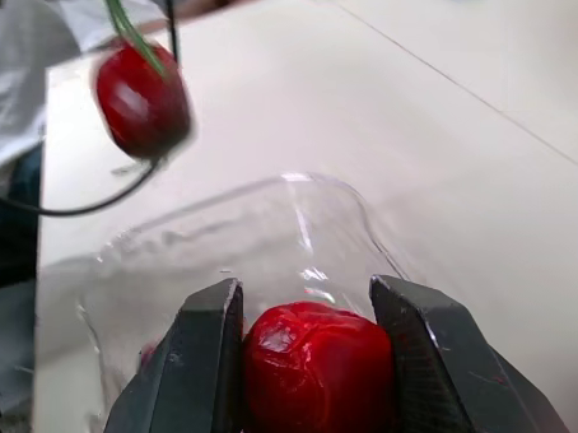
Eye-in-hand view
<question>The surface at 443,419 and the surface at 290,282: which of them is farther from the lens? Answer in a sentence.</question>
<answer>It would be the surface at 290,282.</answer>
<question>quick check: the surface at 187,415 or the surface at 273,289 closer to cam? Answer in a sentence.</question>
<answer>The surface at 187,415 is nearer the lens.</answer>
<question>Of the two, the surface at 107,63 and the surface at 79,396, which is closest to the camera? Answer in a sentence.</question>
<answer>The surface at 107,63 is closer.</answer>
